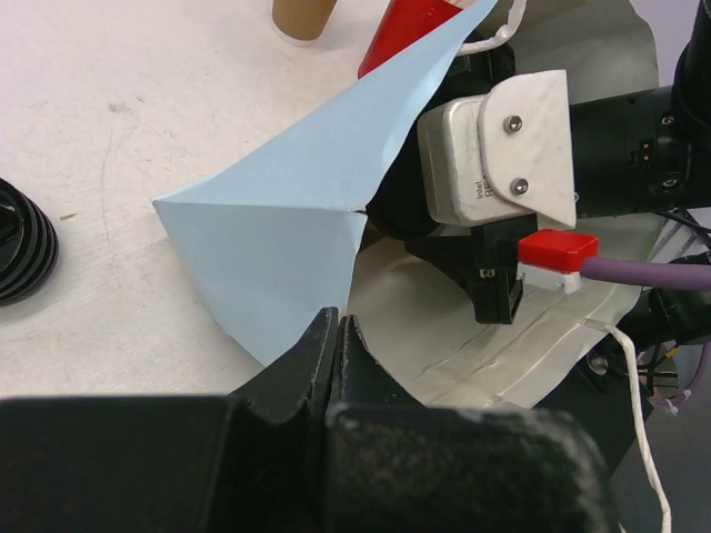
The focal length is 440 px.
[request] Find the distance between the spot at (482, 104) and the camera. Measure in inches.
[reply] Roughly 5 inches from the viewpoint.
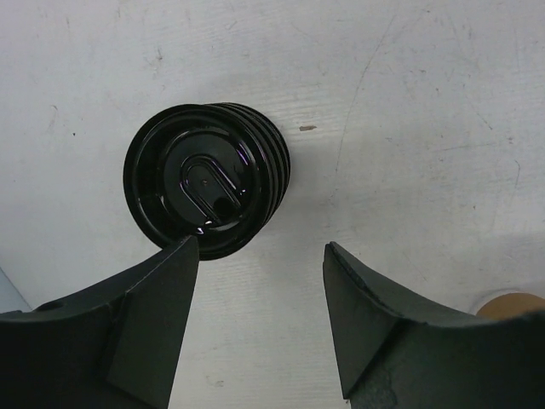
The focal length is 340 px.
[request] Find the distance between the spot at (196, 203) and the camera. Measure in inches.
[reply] Roughly 8 inches from the viewpoint.
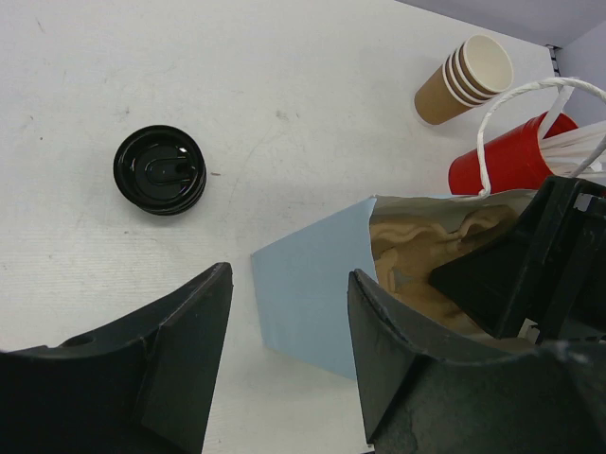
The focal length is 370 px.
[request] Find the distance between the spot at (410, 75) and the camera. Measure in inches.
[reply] Roughly 24 inches from the viewpoint.
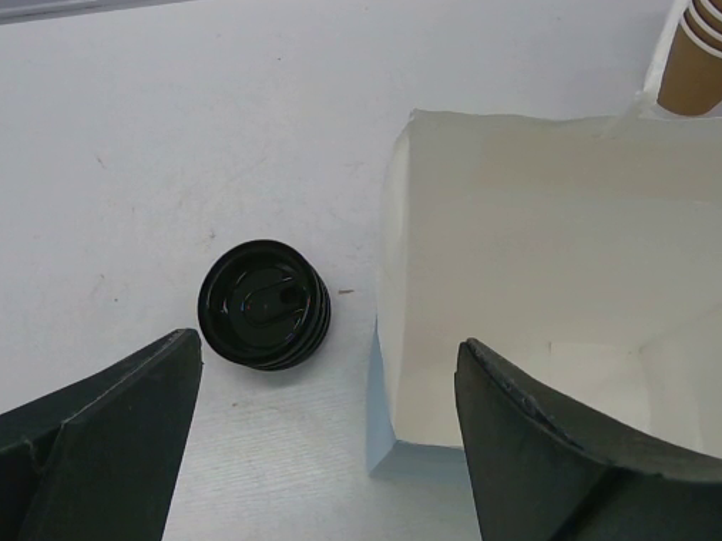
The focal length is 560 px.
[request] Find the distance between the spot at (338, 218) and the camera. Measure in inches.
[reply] Roughly 19 inches from the viewpoint.
